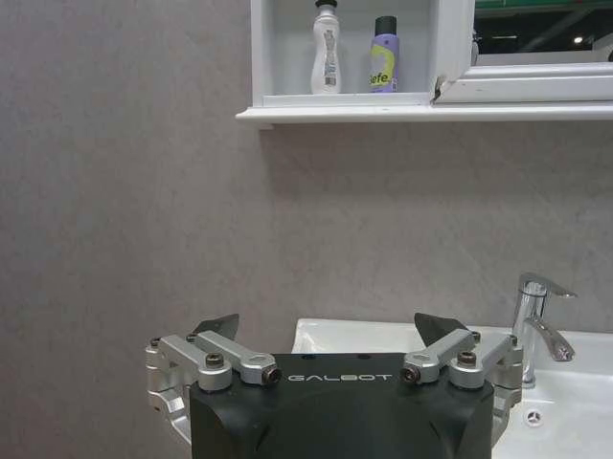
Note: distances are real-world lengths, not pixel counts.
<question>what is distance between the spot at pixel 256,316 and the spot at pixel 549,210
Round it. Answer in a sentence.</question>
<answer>Measured in 3D, the distance from the spot at pixel 256,316 to the spot at pixel 549,210 is 58 cm.</answer>
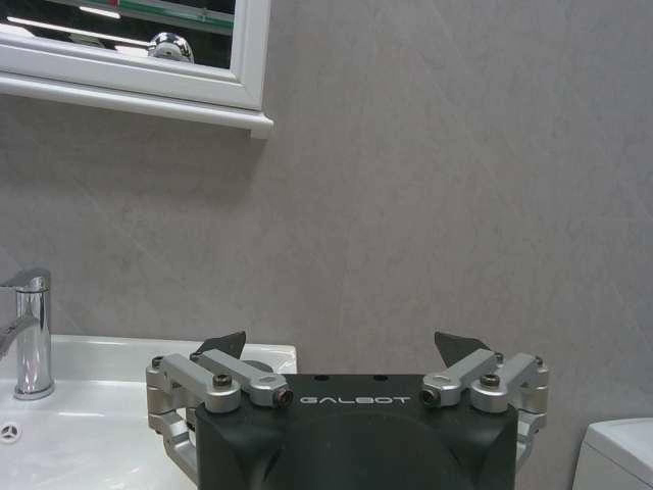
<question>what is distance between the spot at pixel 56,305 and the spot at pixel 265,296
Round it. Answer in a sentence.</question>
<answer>Measured in 3D, the distance from the spot at pixel 56,305 to the spot at pixel 265,296 is 34 cm.</answer>
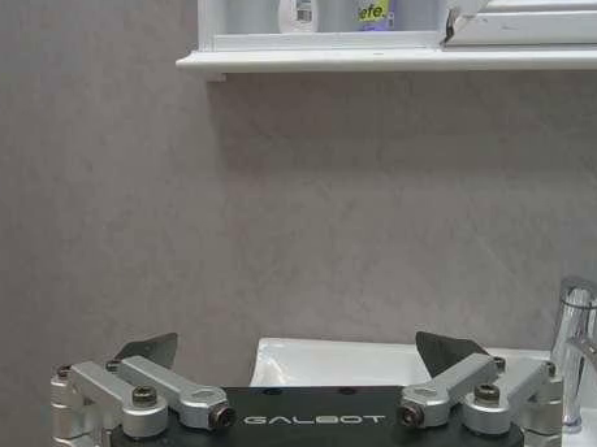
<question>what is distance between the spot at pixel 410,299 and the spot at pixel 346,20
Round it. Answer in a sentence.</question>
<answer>Measured in 3D, the distance from the spot at pixel 410,299 to the spot at pixel 346,20 is 38 cm.</answer>
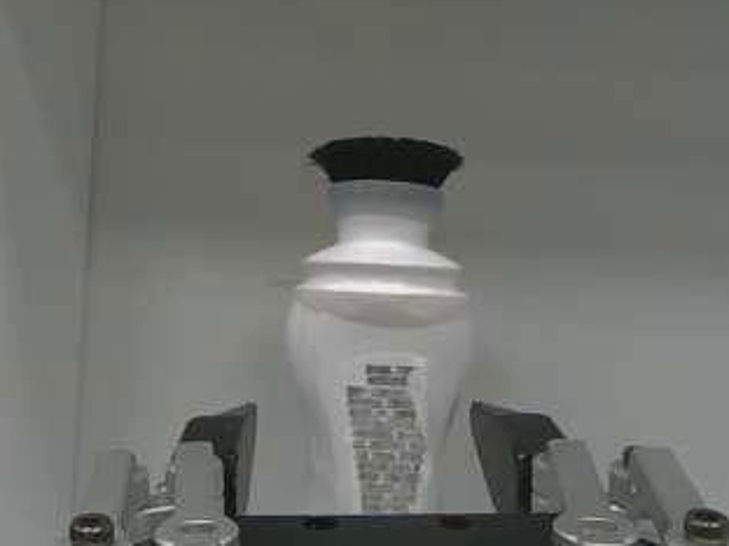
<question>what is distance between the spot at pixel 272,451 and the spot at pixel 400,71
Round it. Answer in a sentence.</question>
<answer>Measured in 3D, the distance from the spot at pixel 272,451 to the spot at pixel 400,71 is 12 cm.</answer>
